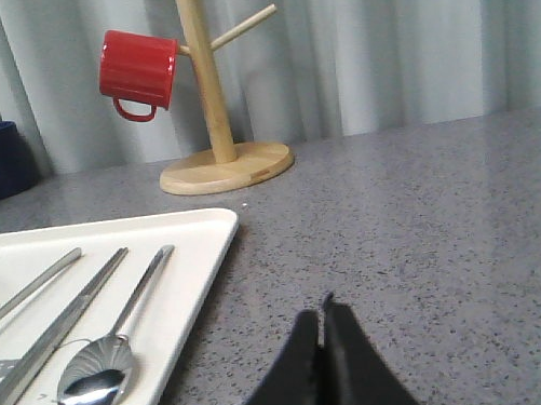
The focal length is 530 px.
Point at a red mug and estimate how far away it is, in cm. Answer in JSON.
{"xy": [137, 63], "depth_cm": 50.5}
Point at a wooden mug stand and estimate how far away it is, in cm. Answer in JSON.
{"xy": [230, 165], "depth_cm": 57.0}
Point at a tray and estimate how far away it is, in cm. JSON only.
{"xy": [8, 259], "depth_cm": 44.7}
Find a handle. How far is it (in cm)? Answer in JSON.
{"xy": [122, 111], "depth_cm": 54.8}
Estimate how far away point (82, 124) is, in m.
0.697
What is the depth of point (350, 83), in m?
0.632
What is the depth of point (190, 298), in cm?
34.4
